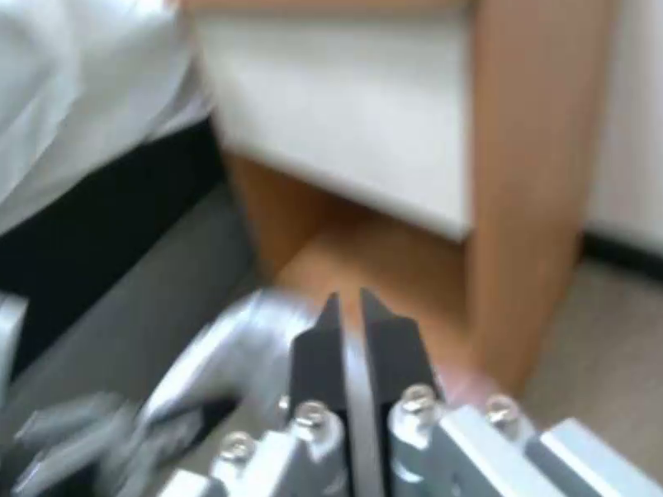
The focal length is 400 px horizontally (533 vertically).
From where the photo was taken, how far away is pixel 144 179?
21.39 inches

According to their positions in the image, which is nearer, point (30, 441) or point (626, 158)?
point (30, 441)

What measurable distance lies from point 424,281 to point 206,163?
14.07 inches

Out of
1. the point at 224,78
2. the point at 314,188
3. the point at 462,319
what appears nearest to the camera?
the point at 224,78

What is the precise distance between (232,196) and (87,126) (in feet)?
0.791

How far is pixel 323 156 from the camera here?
1.330 feet

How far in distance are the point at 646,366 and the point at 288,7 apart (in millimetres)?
541

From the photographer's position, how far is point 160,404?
22.0cm

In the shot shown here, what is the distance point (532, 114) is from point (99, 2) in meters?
0.480

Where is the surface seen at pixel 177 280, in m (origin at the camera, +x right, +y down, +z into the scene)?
(-0.249, 0.039, 0.634)

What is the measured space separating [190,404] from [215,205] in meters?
0.457

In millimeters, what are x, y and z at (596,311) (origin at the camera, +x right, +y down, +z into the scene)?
(378, 68, 566)

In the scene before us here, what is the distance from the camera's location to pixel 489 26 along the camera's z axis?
24.2 centimetres

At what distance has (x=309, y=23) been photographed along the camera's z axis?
327 millimetres

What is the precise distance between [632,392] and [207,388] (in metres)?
0.523

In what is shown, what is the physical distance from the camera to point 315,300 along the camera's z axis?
64.9cm

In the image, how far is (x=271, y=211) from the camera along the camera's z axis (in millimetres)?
635

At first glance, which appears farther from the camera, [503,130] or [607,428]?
[607,428]

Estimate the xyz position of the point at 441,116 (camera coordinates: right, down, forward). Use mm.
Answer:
(79, -71, 290)

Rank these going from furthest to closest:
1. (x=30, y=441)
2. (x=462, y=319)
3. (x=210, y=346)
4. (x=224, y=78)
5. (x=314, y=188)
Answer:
(x=314, y=188) > (x=462, y=319) > (x=224, y=78) > (x=210, y=346) > (x=30, y=441)

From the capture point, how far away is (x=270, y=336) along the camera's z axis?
23.4cm

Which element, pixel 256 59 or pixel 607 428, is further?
pixel 607 428

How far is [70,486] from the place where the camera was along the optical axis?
173 millimetres
